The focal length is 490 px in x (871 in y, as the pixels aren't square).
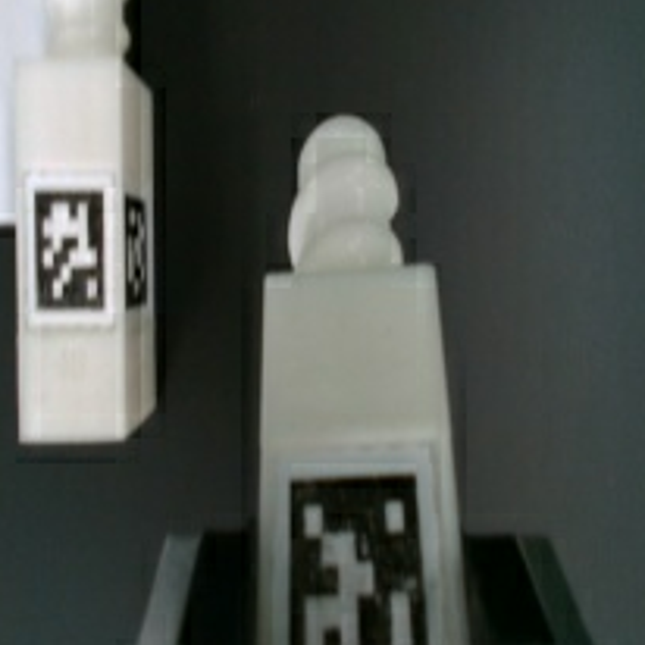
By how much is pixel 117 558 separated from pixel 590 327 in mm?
173

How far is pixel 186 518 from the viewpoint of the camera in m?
0.174

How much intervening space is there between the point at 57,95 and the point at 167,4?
47 mm

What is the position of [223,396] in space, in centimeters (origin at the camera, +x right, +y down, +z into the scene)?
(-3.5, 1.4, 17.3)

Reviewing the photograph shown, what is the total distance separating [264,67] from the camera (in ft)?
0.561

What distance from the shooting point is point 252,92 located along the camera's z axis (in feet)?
0.561

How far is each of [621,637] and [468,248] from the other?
0.319 ft

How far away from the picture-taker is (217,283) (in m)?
0.172

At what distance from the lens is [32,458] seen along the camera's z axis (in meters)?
0.171

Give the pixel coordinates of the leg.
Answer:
(358, 433)

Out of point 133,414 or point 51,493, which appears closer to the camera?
point 133,414

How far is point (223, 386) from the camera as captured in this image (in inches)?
6.81

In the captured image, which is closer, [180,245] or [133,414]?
[133,414]

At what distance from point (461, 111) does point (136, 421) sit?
123mm

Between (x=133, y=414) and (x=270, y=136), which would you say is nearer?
(x=133, y=414)

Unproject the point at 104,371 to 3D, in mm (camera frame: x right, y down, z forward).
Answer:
(-61, 8, 139)

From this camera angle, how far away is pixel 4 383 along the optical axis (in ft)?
0.557

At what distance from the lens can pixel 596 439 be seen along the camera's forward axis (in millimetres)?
179
